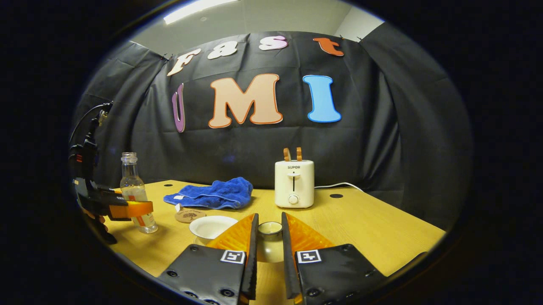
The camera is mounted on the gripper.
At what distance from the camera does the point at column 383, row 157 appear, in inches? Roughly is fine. Its depth is about 21 in.
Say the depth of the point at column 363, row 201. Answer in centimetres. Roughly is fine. Its depth is about 39 cm.
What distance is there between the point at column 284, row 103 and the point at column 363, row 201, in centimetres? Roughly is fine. 61 cm or so.
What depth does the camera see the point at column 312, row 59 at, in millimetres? It's roughly 617 mm from the lens.
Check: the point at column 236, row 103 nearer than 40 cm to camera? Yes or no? No
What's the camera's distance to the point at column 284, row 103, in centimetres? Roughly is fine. About 65 cm from the camera.
